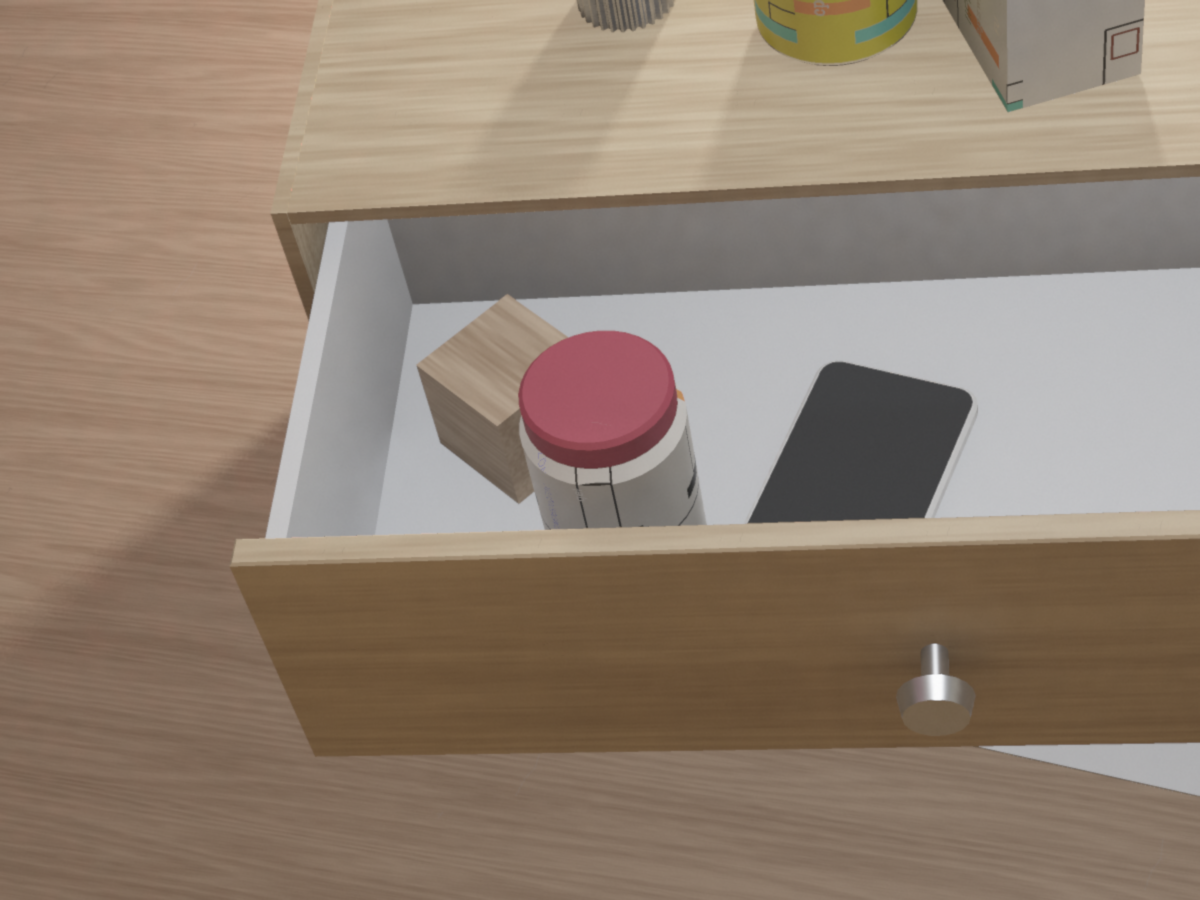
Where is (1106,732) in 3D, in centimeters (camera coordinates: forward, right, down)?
(85.3, 19.0, 10.6)

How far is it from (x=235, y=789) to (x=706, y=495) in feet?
0.943

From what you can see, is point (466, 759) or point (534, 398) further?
point (466, 759)

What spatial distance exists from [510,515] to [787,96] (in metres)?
0.212

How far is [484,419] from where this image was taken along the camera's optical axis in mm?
938

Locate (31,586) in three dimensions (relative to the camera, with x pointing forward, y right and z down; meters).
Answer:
(1.179, -0.295, 0.071)

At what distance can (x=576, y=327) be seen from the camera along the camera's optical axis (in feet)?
3.388

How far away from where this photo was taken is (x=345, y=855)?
3.445 feet

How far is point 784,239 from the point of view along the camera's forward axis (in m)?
1.006

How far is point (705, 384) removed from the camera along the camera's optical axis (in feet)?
3.281

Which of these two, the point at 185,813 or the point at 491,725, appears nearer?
the point at 491,725

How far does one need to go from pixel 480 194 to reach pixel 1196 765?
1.357 ft

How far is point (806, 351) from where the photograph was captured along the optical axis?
1004mm

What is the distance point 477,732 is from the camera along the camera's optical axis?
2.899 ft

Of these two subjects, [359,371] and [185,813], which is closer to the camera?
[359,371]

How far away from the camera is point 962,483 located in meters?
0.946

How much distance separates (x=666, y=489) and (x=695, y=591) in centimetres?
7.3

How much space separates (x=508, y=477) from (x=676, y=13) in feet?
0.679

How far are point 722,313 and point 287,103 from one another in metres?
0.468

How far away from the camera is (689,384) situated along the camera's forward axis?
1.001 metres

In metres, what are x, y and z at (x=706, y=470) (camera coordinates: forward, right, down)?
(0.969, 0.045, 0.009)

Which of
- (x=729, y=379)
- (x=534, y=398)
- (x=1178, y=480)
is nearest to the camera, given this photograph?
(x=534, y=398)

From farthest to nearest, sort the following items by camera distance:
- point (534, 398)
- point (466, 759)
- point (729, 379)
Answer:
point (466, 759) → point (729, 379) → point (534, 398)
